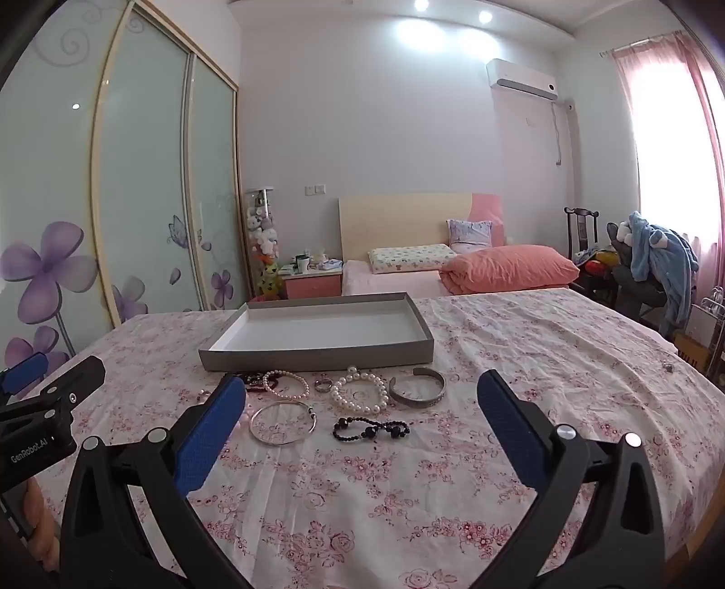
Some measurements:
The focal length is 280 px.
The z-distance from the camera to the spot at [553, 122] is 83 inches.
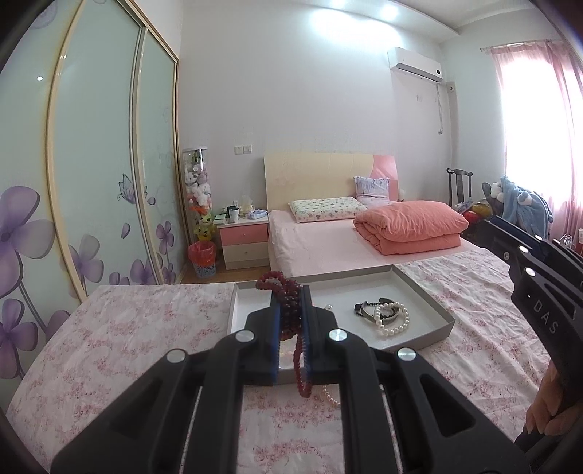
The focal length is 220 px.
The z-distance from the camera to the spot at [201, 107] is 73 inches.
